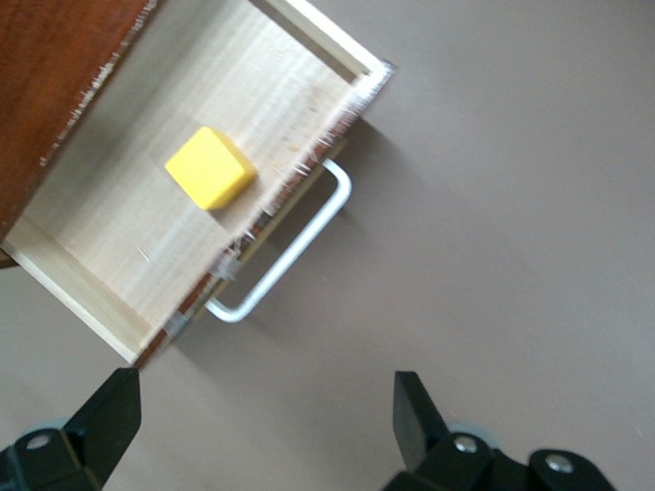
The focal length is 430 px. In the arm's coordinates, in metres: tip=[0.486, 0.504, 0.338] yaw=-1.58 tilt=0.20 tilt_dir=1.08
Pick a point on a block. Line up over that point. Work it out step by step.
Block: pixel (209, 167)
Going straight down, the gripper lands at: (341, 269)
Gap right in the picture ≈ -0.090 m
Gap up in the picture ≈ 0.102 m
Picture right, in the arm's axes = (cos(yaw), sin(yaw)) = (cos(-1.58), sin(-1.58)) = (-0.009, -1.000)
Picture up, in the arm's axes = (-sin(yaw), cos(yaw)) = (1.000, -0.009)
Move = gap right × picture right + gap up × picture up = -0.090 × (-0.009, -1.000) + 0.102 × (1.000, -0.009) = (0.103, 0.089) m
Goal = tip + move = (0.486, 0.504) + (0.103, 0.089) = (0.589, 0.593) m
Length of the move = √(0.103² + 0.089²) = 0.136 m
Lined up before moving (within 0.02 m)? 0.136 ≥ 0.02, so no
